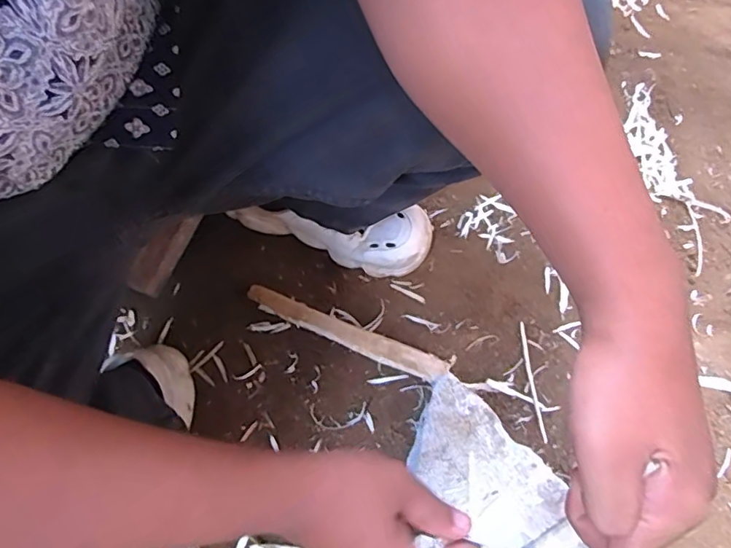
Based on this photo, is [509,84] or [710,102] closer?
[509,84]

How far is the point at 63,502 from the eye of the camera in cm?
22.5

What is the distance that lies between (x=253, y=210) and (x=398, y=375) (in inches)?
10.97

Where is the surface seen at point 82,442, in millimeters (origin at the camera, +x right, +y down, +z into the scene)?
(-125, 75, 241)

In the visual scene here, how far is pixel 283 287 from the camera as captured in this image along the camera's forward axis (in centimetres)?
68.5

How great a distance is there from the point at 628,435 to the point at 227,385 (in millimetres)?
525

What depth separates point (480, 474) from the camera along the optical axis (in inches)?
18.21

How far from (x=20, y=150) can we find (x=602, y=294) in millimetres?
257

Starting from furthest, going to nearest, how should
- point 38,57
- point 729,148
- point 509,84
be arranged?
point 729,148
point 509,84
point 38,57

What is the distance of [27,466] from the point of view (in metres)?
0.221

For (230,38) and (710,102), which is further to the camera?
(710,102)

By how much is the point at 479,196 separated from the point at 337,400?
300 mm

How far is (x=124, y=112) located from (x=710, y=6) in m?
0.900

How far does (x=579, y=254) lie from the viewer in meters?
0.244

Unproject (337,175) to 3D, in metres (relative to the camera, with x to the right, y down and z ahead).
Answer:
(-0.018, -0.064, 0.342)

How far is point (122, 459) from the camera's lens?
247 mm

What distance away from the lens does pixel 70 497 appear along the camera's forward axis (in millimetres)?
227

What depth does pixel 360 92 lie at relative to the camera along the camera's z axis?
31.6 centimetres

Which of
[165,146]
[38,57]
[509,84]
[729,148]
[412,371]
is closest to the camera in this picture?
[38,57]

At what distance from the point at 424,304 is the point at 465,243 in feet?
0.299

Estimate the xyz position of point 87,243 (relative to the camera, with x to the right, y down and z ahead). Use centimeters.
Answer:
(-17.3, -1.9, 34.0)

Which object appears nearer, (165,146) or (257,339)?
(165,146)

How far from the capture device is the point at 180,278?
70.7 centimetres
